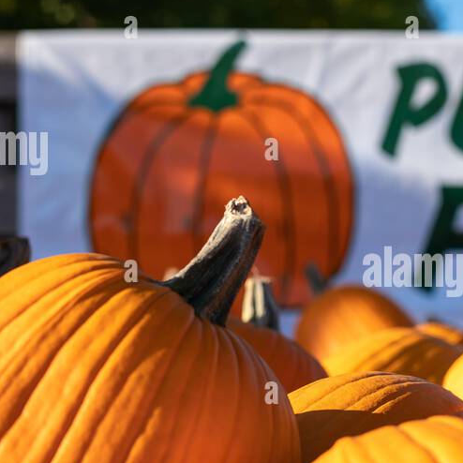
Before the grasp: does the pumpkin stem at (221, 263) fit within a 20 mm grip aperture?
no
